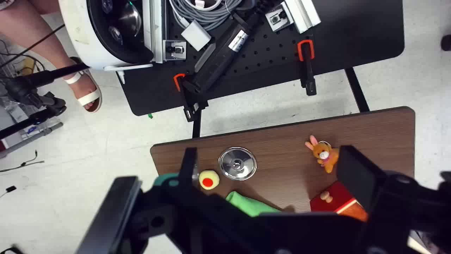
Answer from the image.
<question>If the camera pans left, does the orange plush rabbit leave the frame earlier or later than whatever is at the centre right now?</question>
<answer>earlier</answer>
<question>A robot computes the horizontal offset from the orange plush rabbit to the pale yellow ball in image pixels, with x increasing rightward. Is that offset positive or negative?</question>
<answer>negative</answer>
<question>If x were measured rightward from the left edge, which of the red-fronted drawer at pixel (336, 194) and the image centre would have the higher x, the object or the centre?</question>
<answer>the object</answer>
